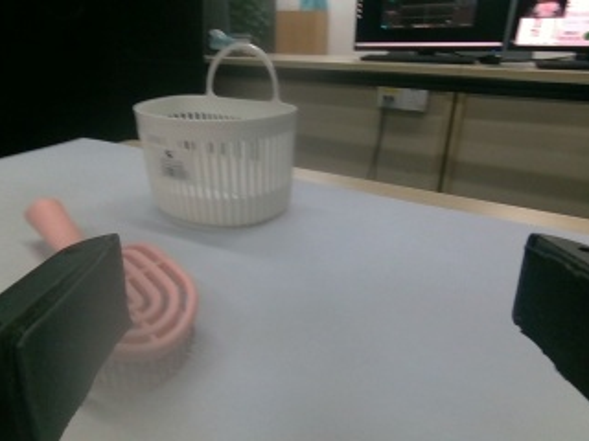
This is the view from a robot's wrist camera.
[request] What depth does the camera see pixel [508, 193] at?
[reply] approx. 141.3 centimetres
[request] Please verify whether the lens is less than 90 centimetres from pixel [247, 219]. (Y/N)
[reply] Y
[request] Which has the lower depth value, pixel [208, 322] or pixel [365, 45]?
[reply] pixel [208, 322]
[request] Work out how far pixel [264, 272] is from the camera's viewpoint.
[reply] approx. 29.9 centimetres
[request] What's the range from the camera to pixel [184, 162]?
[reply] approx. 33.9 centimetres
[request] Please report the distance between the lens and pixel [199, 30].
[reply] approx. 134.6 centimetres
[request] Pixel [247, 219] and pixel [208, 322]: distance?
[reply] approx. 13.4 centimetres
